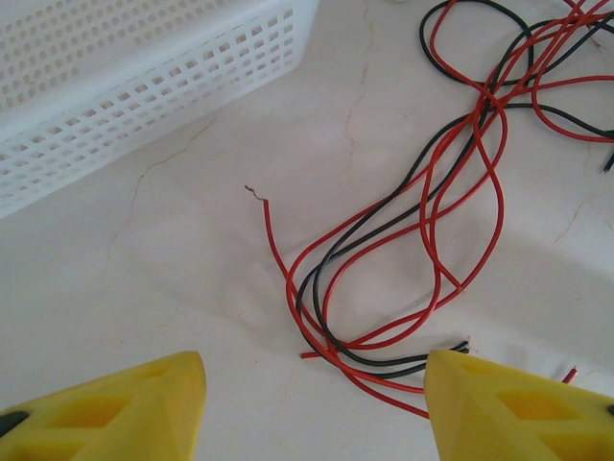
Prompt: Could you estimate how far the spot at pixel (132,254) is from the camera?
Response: 26.2 centimeters

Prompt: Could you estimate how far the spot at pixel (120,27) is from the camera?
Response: 31.5 centimeters

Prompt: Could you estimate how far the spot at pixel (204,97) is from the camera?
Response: 25.7 centimeters

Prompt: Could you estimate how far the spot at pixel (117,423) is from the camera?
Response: 6.1 centimeters

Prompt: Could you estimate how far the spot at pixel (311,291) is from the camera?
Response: 24.4 centimeters

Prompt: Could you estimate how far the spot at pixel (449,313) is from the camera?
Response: 23.3 centimeters

